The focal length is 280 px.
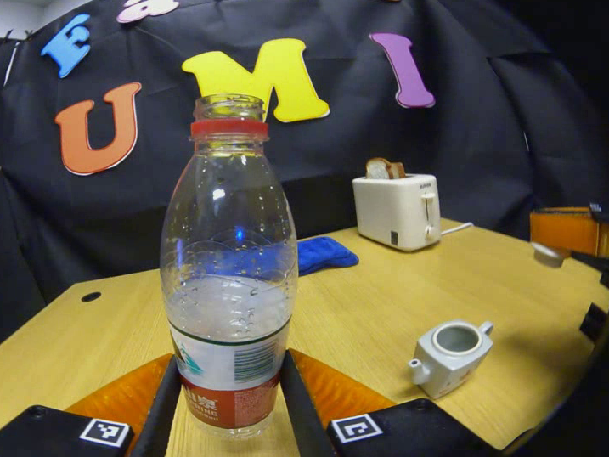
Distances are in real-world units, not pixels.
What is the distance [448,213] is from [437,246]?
0.262m

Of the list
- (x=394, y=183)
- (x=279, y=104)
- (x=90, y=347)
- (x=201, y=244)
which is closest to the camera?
(x=201, y=244)

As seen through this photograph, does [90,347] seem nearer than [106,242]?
Yes

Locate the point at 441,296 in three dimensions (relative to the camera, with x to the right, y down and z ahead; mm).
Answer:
(208, 104, 354)

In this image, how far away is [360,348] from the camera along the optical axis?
271 millimetres

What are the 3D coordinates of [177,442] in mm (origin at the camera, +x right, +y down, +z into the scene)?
(-88, 201, 138)

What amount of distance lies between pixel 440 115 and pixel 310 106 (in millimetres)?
397

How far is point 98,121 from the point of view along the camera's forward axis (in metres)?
0.529

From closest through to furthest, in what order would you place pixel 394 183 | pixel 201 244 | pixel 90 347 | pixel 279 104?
1. pixel 201 244
2. pixel 90 347
3. pixel 394 183
4. pixel 279 104

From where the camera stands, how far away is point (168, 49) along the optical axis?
0.543 meters

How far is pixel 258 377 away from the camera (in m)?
0.102

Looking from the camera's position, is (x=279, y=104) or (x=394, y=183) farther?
(x=279, y=104)

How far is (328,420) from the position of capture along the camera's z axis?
0.241ft

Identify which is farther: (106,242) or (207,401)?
(106,242)

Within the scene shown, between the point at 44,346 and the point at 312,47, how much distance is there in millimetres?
1037

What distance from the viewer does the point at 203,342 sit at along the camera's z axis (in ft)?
0.297

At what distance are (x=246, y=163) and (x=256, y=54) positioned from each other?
0.746 m

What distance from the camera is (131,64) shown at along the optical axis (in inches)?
20.88

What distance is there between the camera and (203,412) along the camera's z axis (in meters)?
0.104

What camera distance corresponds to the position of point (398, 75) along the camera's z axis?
0.676 meters

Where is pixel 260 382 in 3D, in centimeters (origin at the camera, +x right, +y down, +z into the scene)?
(-1.6, 7.9, 10.4)

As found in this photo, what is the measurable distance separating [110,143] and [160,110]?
17.0 cm

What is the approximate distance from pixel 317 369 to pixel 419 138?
0.784 m
